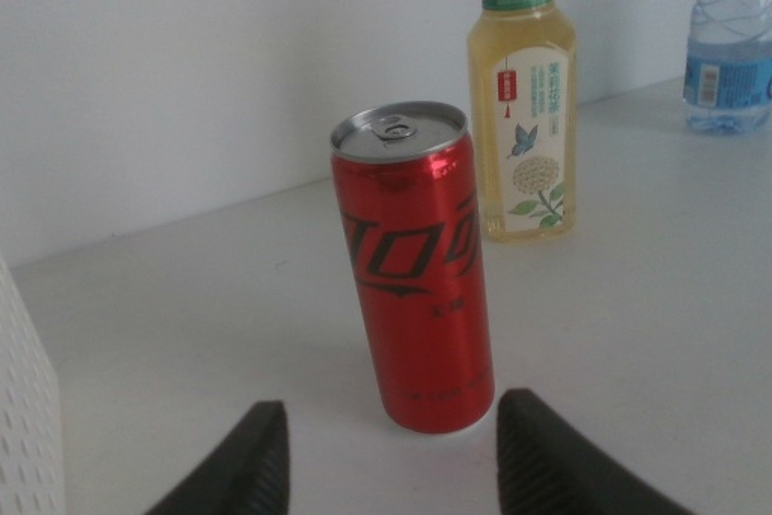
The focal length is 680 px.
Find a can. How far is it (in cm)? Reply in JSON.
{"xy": [414, 270], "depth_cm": 25.5}
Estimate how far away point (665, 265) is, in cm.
40.2
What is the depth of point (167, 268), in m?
0.504
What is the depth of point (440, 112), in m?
0.256
